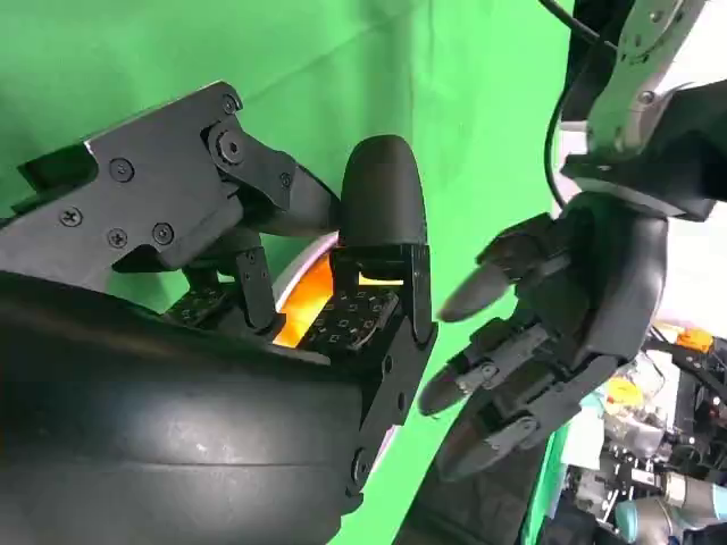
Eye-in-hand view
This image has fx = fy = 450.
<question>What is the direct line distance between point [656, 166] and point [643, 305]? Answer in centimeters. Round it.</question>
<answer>6 cm</answer>
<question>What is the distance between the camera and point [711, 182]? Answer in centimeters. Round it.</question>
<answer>18 cm</answer>
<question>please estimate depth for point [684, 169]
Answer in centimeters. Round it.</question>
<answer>18 cm</answer>
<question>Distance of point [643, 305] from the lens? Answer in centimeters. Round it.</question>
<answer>20 cm</answer>
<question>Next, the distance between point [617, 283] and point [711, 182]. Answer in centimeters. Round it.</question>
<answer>6 cm</answer>
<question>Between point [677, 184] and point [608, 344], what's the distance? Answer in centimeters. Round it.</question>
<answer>7 cm</answer>
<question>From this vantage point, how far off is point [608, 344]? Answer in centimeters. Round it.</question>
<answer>20 cm</answer>
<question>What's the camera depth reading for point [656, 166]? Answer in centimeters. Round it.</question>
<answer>19 cm</answer>
